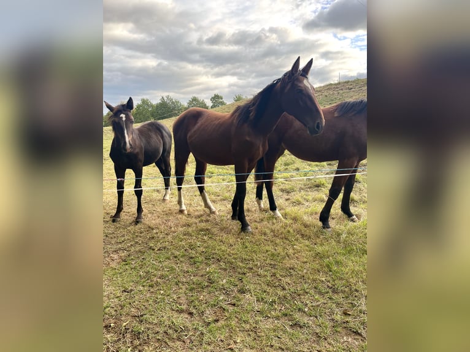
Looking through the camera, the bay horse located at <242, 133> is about 266.9 cm away.
